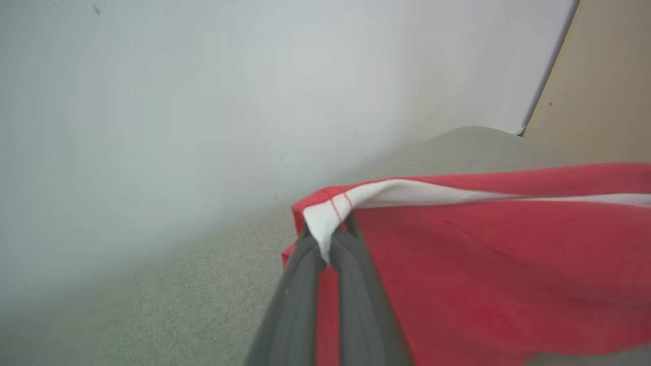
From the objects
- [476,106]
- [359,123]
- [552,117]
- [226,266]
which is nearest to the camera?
[226,266]

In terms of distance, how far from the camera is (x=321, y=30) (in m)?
0.43

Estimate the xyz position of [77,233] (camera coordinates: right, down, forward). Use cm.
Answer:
(-36.7, 5.8, 34.1)

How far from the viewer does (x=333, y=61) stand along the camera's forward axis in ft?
1.53

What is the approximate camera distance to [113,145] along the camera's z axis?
325 mm

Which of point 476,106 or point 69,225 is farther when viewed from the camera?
point 476,106

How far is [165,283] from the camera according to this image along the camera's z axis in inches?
10.04

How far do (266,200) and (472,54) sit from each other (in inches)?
28.29

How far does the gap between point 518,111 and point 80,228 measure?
4.771 feet

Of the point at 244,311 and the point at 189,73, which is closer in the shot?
the point at 244,311

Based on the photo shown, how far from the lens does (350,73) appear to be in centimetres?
50.0

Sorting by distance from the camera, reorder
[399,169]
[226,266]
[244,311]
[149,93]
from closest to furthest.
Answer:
[244,311], [226,266], [149,93], [399,169]

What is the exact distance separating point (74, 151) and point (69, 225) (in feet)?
0.37

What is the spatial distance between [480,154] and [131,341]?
2.008 feet

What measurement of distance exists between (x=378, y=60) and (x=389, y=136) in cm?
19.4

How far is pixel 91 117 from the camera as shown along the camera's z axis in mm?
299

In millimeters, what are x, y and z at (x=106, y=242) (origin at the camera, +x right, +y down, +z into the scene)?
(-347, 76, 369)

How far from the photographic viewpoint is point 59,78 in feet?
0.88

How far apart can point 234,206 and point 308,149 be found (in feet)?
0.62

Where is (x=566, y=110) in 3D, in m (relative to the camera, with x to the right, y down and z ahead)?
(0.969, -0.338, 0.954)

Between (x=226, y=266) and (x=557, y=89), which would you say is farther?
(x=557, y=89)

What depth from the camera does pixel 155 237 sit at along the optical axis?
413mm

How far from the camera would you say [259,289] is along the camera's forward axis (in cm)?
24.4
